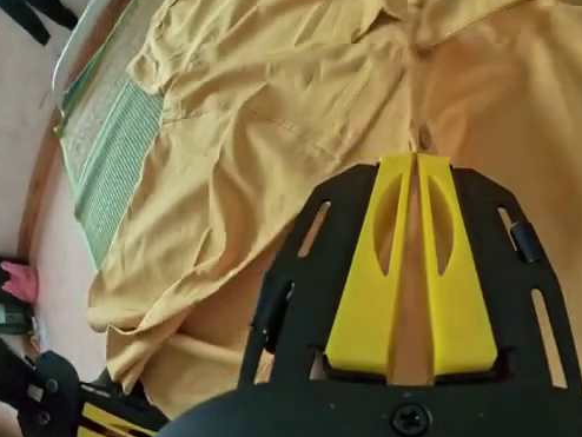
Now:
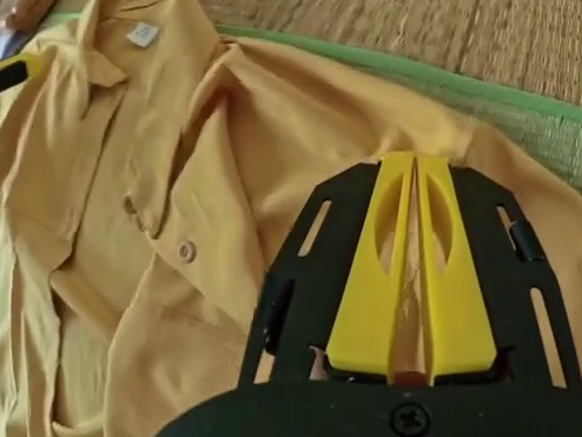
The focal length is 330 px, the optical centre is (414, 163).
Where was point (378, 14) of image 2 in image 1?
out of view
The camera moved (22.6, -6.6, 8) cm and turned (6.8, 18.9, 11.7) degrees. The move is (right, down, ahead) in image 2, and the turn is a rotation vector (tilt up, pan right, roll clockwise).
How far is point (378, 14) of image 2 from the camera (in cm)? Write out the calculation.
Same point in image 1: out of view, so can't triangulate
Depth ≈ 26.9 cm
